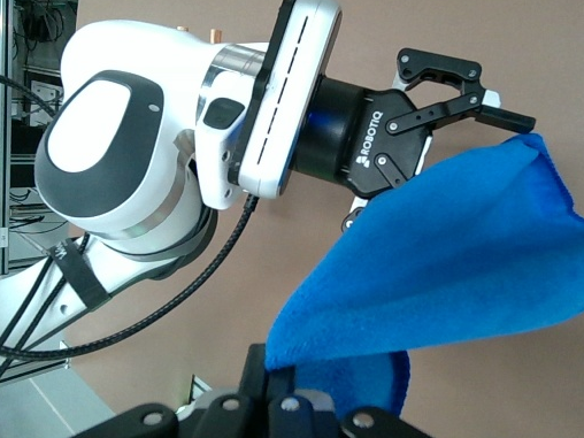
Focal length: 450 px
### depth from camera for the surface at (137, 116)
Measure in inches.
12.3 inches

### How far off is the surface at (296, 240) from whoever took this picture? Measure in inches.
27.7 inches

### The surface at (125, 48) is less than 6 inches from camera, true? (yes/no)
no

